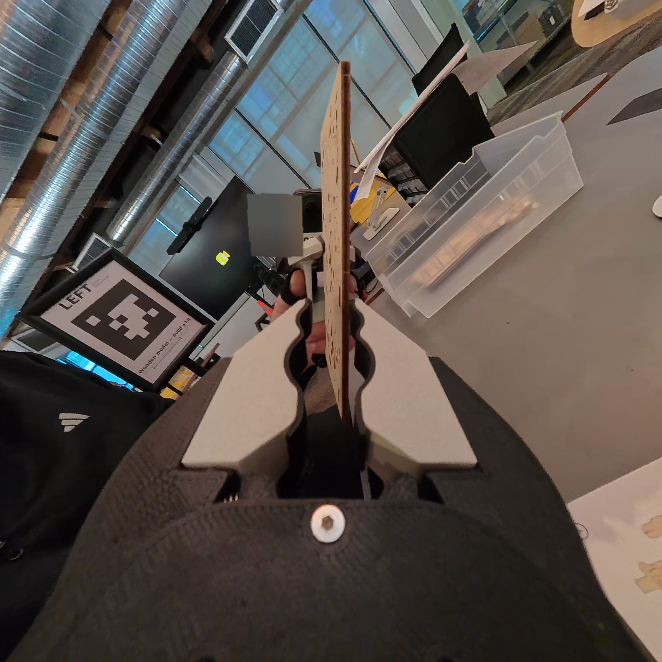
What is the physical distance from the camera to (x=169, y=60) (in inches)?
101.03

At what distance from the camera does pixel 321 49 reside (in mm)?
4099

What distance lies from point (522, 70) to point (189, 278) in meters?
5.709

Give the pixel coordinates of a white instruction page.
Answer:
(621, 556)

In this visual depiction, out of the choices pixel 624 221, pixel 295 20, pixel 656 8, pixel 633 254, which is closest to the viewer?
pixel 656 8

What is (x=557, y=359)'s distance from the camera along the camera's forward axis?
0.818 ft

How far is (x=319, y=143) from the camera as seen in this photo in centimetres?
456.6

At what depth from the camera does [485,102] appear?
13.421 ft

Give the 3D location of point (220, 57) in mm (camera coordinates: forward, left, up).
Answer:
(3790, 1506, 3706)

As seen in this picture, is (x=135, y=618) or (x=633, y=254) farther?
(x=633, y=254)

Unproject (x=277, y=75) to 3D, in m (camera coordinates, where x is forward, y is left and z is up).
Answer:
(4.198, 0.801, 3.841)

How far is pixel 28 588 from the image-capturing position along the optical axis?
0.640 ft

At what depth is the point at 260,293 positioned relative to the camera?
4828 mm

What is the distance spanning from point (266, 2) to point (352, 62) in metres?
1.438

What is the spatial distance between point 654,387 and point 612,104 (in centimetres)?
55.3

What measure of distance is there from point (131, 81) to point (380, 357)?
12.064ft

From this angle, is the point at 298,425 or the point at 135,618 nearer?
the point at 135,618

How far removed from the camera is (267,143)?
4.534 meters

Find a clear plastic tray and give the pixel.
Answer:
(487, 211)
